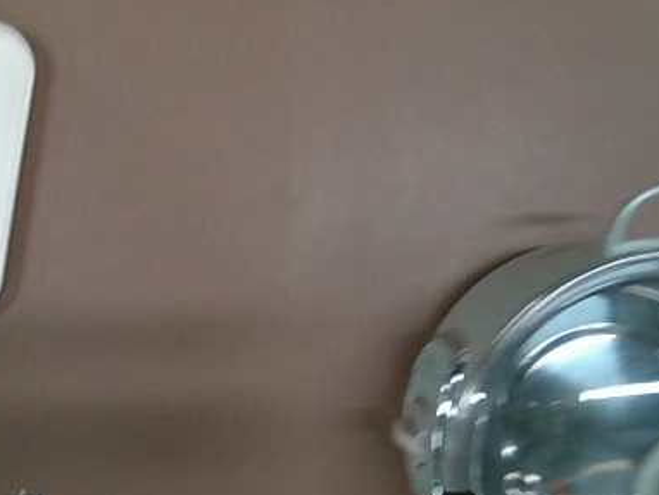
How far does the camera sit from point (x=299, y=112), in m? 0.490 m
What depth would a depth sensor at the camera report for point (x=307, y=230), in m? 0.490 m
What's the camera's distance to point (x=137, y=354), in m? 0.487 m
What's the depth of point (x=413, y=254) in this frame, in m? 0.492 m
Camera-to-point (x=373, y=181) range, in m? 0.491 m
